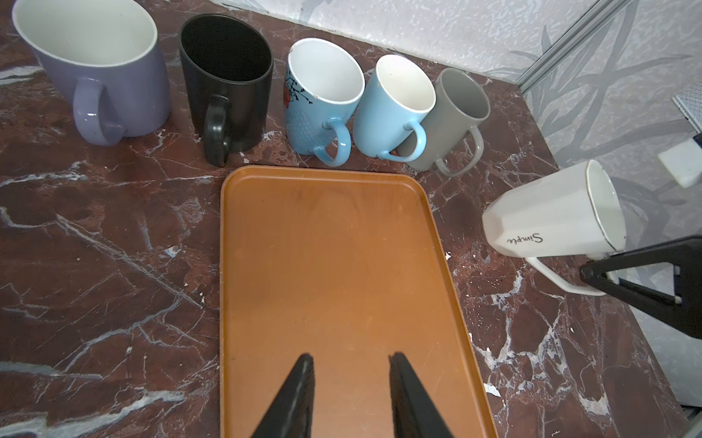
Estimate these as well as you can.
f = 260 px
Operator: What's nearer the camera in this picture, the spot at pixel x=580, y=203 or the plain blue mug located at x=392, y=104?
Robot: spot at pixel x=580, y=203
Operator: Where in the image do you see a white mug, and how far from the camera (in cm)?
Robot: x=553, y=213, 25.1 cm
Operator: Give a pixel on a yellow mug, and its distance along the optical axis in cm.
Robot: yellow mug not found
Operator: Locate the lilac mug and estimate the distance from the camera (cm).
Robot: x=101, y=68, 20.2 cm
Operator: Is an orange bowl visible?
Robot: no
